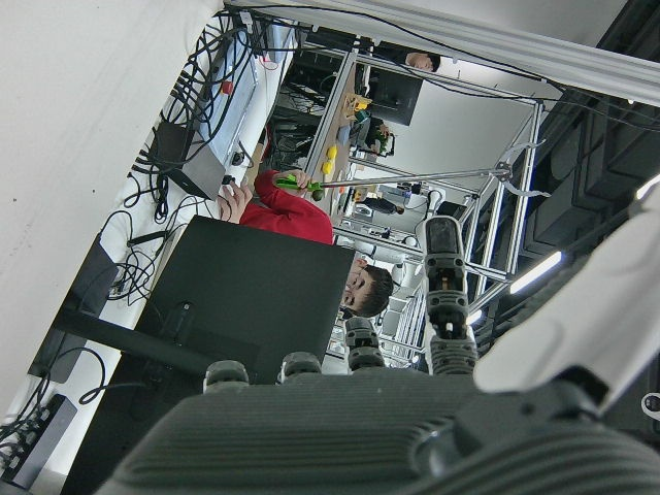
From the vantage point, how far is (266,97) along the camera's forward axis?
1.45 m

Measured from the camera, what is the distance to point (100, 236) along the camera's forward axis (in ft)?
2.54

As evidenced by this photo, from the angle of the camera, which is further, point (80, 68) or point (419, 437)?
point (80, 68)

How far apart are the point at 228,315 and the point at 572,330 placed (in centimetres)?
74.3

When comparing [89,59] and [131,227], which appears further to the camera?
[131,227]

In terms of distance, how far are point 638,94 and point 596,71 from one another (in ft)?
0.24

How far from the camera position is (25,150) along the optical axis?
49.2 cm

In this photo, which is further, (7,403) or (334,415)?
(7,403)

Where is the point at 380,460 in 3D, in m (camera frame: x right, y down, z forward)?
(0.009, 0.037, 0.085)

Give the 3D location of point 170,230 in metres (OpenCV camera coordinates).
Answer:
(-0.353, -0.045, 1.051)

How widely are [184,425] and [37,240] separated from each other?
1.802 feet

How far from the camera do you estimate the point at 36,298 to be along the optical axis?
56.7 cm

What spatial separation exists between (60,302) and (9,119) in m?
0.25

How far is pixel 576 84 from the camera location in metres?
0.76

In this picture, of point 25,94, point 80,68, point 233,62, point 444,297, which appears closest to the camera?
point 444,297

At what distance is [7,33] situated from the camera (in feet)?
1.42

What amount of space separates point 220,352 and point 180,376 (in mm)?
76

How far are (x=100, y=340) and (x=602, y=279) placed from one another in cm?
71.9

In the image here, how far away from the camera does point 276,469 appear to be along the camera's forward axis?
8.3 centimetres

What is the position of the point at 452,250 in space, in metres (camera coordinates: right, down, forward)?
(0.057, 0.000, 0.227)

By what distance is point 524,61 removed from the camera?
0.73 metres

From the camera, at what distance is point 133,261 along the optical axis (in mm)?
938

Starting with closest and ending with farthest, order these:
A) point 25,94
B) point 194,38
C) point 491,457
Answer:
point 491,457, point 25,94, point 194,38
